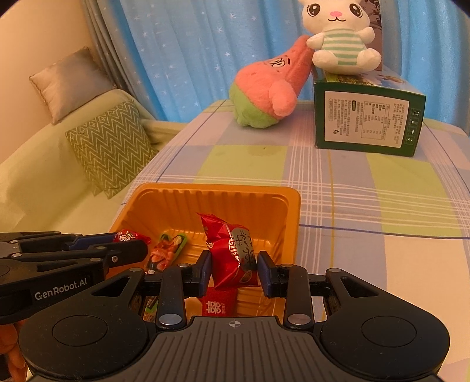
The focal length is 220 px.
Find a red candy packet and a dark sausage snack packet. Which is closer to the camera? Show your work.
Red candy packet: at (124, 235), depth ≈ 17.0 cm
Dark sausage snack packet: at (229, 241), depth ≈ 13.9 cm
Comparison: 13.9 < 17.0
Answer: dark sausage snack packet
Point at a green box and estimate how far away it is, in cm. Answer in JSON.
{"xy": [374, 112], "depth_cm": 28.6}
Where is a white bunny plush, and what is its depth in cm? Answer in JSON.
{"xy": [335, 53], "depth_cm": 26.3}
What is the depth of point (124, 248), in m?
0.15
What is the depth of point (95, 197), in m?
1.01
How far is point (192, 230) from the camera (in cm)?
29.9
